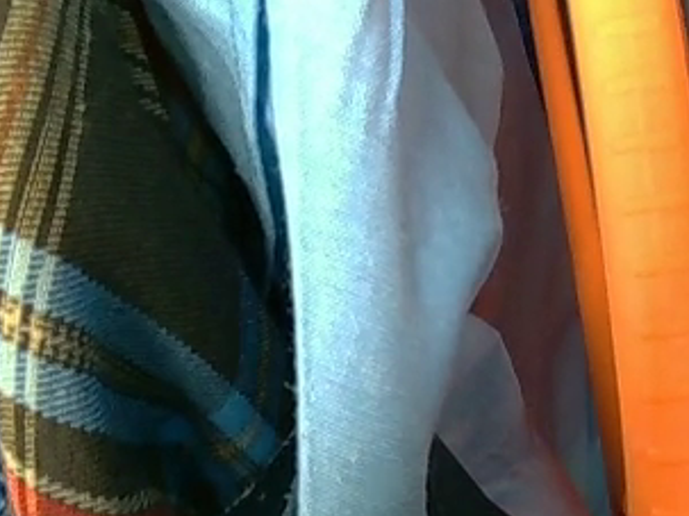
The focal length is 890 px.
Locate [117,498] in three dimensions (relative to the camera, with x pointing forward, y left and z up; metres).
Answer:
(0.126, 0.033, -0.035)

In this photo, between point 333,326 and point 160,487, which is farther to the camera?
point 160,487

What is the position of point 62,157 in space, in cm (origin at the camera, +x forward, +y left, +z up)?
(12.2, 3.8, 1.3)

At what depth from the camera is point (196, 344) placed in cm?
13.9

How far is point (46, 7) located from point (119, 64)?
0.013 m

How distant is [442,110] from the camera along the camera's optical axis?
11.9 cm

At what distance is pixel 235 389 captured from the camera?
0.479 ft

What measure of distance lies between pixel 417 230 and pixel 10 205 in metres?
0.053

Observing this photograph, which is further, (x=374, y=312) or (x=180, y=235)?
(x=180, y=235)

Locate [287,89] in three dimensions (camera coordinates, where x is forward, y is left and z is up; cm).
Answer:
(10.7, 0.7, 2.0)

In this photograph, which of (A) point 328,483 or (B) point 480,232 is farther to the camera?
(B) point 480,232

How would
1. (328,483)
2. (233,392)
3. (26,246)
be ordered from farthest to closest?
(233,392) > (26,246) > (328,483)

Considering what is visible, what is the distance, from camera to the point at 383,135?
0.348 feet

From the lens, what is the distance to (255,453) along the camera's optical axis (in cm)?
15.0

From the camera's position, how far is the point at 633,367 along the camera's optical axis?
0.087 metres

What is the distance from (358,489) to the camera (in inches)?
3.84

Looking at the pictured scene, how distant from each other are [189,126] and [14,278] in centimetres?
3.8

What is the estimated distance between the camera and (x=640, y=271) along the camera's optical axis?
0.287ft

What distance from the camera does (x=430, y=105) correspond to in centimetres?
11.6

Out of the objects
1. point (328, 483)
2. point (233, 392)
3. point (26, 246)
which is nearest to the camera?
point (328, 483)

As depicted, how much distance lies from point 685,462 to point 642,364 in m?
0.010

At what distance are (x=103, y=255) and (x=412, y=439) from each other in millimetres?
53

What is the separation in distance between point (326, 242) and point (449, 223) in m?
0.019
